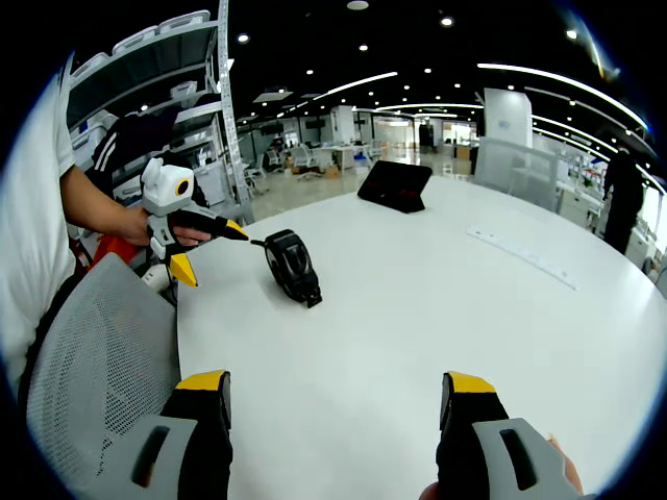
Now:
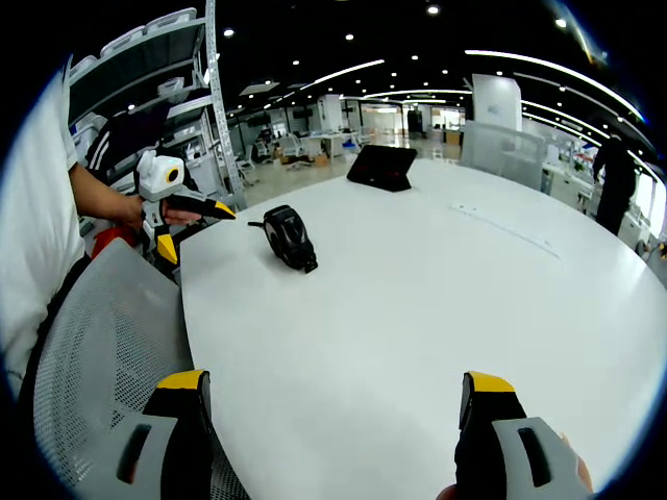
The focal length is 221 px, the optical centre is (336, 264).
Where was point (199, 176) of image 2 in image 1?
[207, 184]
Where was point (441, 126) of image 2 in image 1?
[452, 141]
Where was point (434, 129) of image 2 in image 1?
[444, 144]
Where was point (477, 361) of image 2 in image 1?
hidden
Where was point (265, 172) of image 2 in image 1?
[275, 181]
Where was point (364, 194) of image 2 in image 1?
[374, 213]
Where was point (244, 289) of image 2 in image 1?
[241, 318]
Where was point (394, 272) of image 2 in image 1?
[404, 310]
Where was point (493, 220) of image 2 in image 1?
[509, 248]
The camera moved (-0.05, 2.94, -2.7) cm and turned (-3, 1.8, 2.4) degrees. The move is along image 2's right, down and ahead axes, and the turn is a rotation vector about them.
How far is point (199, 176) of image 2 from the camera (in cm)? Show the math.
Same point in image 1: (207, 184)
Lens distortion: too large to triangulate
Estimated depth ≈ 101.5 cm
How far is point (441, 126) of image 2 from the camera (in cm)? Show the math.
Same point in image 1: (452, 141)
Lens distortion: too large to triangulate
Estimated depth ≈ 462.6 cm
